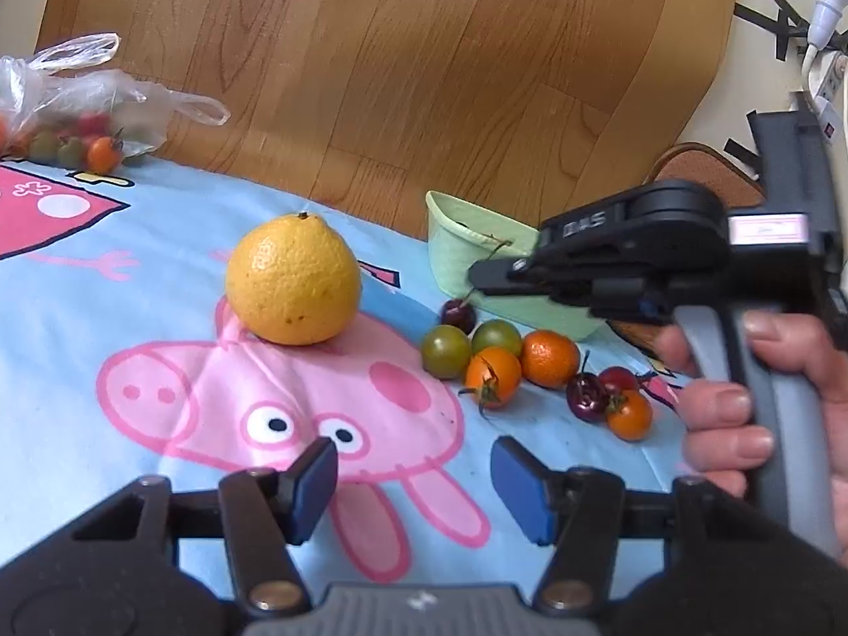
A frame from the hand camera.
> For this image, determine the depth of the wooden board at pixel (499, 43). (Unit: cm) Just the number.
41.7
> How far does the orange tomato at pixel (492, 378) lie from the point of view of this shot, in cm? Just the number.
23.2
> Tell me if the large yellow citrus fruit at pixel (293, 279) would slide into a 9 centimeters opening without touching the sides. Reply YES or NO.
YES
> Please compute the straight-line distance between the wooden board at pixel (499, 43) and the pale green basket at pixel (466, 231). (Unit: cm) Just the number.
23.6
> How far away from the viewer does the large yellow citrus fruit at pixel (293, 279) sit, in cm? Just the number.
20.4
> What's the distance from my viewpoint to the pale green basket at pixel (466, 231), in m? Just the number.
0.326
